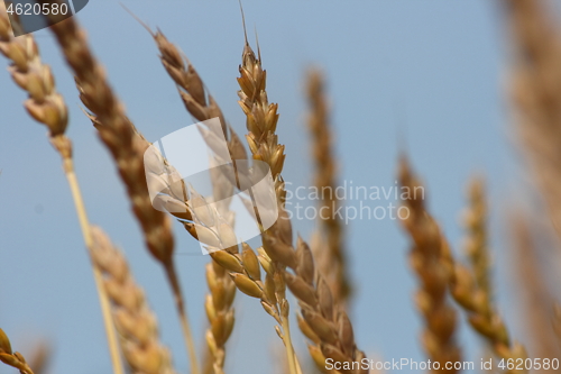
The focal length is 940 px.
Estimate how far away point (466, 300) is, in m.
0.248
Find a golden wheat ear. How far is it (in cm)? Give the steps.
Pixel: (327, 192)
Endpoints: (315, 69), (338, 302)
Size in the image = sqrt((338 - 315)**2 + (302 - 69)**2) = 234 px
True size ~ 9.5 cm
Depth = focal length * true size / size in the image = 940 * 9.5 / 234 = 38.2 cm
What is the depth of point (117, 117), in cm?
23.5
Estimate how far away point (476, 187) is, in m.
0.362
